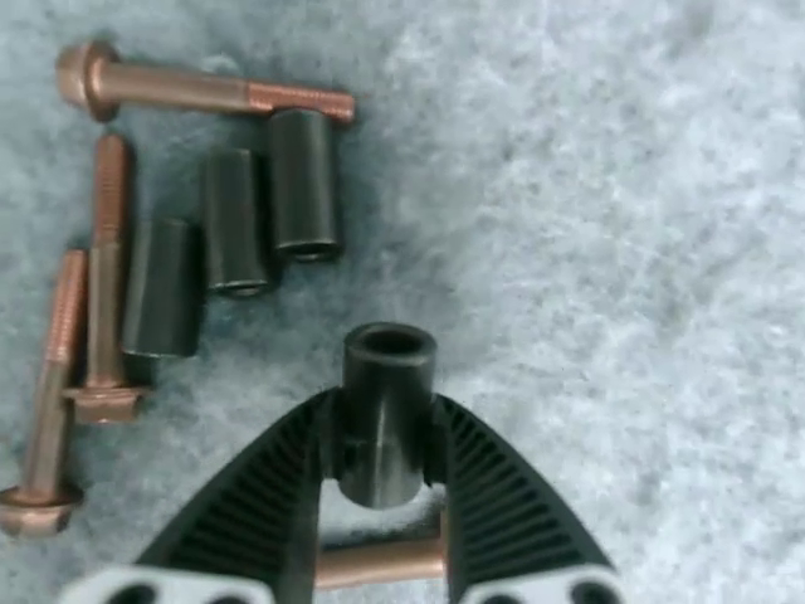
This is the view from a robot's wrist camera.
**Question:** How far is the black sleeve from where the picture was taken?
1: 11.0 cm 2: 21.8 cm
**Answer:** 1

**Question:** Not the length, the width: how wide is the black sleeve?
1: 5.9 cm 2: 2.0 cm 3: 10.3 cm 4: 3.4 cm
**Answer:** 2

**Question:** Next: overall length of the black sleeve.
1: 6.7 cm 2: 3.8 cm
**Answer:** 2

